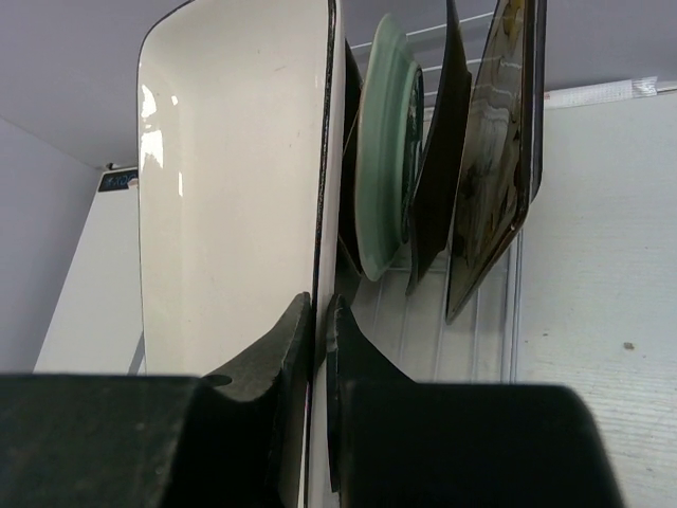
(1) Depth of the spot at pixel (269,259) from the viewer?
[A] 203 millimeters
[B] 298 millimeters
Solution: A
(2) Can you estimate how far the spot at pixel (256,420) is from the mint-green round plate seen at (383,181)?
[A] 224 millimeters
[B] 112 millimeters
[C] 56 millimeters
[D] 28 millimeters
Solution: A
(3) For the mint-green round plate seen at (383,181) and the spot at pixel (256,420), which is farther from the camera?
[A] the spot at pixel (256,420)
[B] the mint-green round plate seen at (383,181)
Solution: B
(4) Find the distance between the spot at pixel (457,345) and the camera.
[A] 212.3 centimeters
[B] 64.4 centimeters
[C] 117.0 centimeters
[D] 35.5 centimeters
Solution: D
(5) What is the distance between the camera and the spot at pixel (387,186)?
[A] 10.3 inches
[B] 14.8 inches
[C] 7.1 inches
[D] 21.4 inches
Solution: A
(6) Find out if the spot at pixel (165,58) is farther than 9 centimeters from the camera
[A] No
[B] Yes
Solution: B
